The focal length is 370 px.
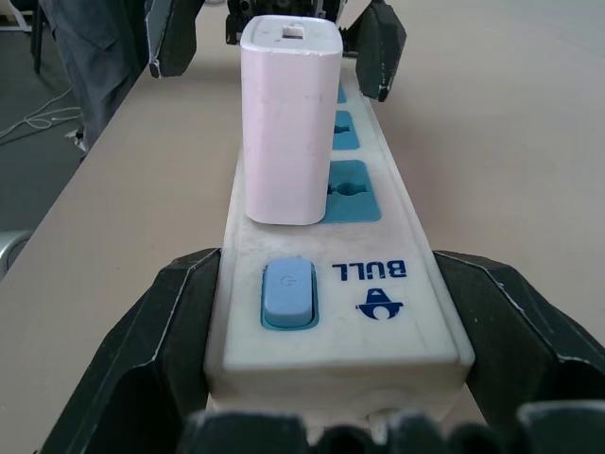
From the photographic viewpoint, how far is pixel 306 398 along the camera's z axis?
0.256 ft

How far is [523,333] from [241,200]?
77 mm

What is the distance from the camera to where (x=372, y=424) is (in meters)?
0.081

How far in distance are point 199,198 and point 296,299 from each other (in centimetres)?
10.2

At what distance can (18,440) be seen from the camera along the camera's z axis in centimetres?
9.4

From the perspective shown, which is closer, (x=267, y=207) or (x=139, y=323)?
(x=139, y=323)

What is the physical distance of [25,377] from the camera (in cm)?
10.6

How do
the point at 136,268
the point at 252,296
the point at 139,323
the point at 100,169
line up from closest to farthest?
the point at 139,323 < the point at 252,296 < the point at 136,268 < the point at 100,169

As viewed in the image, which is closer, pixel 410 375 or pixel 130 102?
pixel 410 375

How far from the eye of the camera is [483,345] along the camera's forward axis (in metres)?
0.073

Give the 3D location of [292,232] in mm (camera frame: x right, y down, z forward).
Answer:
(-1, 1, 100)

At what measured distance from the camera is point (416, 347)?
0.244ft

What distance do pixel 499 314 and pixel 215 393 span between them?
5.7cm

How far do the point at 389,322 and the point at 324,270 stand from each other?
0.065ft

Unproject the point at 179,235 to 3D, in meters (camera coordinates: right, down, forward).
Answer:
(-0.048, 0.003, 0.150)

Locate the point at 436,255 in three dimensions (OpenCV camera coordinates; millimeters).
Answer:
(36, 8, 96)

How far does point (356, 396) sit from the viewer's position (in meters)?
0.078

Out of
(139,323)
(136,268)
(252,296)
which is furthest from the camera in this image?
(136,268)

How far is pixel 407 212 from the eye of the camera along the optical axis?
0.108 m

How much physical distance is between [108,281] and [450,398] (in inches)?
4.54

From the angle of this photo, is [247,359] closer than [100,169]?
Yes

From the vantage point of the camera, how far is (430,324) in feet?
0.257

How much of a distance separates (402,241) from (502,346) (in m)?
0.037
